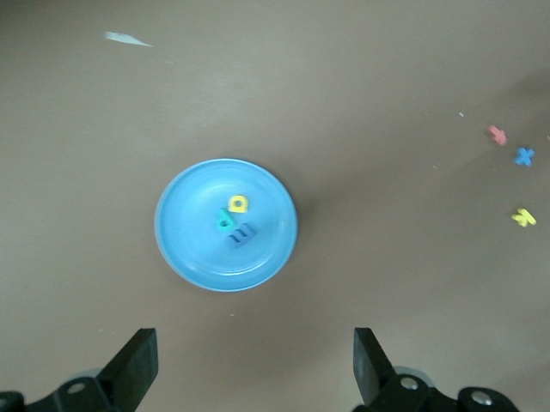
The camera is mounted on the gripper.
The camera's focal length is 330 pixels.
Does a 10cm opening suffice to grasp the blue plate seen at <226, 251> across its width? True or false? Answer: false
